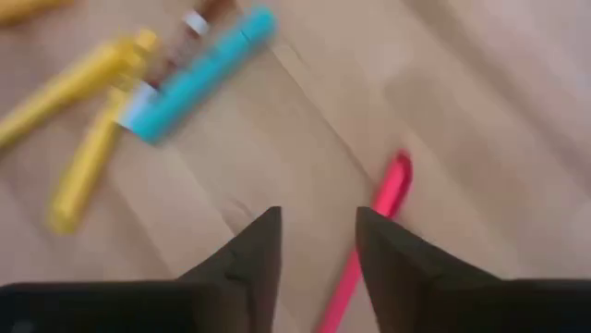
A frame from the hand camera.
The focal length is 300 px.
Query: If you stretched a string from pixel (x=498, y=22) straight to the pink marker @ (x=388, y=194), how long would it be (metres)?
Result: 0.174 m
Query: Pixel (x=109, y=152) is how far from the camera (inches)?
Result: 7.4 in
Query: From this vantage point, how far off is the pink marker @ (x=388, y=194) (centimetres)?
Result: 18.9 cm
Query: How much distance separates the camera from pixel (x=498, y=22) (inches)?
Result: 9.3 in
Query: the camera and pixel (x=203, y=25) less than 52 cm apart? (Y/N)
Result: Y
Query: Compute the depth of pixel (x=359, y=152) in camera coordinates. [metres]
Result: 0.203 m
